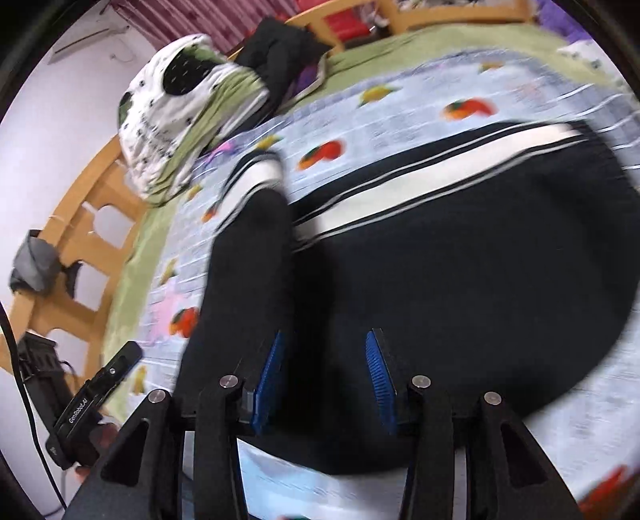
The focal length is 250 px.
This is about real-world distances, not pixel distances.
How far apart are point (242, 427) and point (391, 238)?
0.185 meters

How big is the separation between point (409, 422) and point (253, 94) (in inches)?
28.39

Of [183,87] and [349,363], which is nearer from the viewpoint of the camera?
[349,363]

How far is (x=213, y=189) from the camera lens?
0.497 meters

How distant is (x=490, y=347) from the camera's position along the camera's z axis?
13.3 centimetres

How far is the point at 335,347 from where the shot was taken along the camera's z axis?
188 millimetres

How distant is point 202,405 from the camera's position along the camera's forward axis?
6.2cm

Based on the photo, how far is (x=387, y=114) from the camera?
12.60 inches

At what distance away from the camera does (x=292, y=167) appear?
0.376m

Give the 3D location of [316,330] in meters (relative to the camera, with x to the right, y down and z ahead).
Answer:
(-0.007, 0.049, 0.203)

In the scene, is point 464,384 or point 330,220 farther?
point 330,220

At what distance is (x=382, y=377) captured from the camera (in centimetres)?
8.6

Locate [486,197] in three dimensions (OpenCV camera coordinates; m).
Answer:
(0.140, -0.064, 0.173)

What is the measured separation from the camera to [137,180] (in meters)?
0.710

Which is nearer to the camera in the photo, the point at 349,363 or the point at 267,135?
the point at 349,363

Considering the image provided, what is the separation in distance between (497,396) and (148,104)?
36.13 inches

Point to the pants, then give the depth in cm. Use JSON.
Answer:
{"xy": [460, 256], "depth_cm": 17.0}

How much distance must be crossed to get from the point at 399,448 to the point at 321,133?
0.439 metres
